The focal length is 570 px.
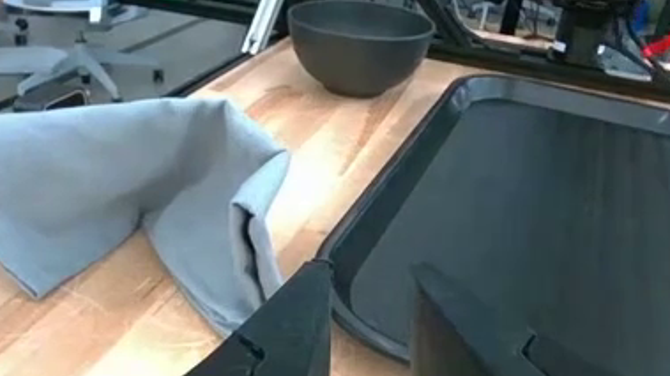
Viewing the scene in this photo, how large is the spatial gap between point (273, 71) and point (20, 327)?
1.356 ft

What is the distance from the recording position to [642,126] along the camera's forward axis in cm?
57.6

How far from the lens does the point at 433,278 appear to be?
97 millimetres

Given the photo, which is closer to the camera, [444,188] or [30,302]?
[30,302]

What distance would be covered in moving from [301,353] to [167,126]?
25.1 cm

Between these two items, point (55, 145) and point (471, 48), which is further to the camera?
point (471, 48)

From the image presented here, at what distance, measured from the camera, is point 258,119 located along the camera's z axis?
0.53 metres

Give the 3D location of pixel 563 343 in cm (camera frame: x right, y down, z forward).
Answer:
(12.2, 8.3, 30.7)

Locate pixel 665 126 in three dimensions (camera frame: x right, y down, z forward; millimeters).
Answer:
(326, -61, 569)

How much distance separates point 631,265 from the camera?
1.228ft

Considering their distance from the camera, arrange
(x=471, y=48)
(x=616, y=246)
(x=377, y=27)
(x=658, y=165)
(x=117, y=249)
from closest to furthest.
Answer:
(x=117, y=249)
(x=616, y=246)
(x=658, y=165)
(x=377, y=27)
(x=471, y=48)

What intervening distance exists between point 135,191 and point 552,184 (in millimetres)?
316

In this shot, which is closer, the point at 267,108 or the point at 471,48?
the point at 267,108

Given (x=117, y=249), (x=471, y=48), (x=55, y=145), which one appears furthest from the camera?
(x=471, y=48)

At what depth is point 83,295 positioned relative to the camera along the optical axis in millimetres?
307

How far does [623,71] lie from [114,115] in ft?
1.99

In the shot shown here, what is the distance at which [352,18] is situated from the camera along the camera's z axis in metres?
0.64

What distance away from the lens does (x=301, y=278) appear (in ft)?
0.31

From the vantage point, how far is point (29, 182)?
0.960 feet

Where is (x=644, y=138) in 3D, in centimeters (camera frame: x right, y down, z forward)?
(29.8, -4.8, 55.6)

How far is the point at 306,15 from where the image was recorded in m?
0.61

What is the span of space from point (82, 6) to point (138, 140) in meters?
2.32

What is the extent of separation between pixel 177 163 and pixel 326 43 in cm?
25.9
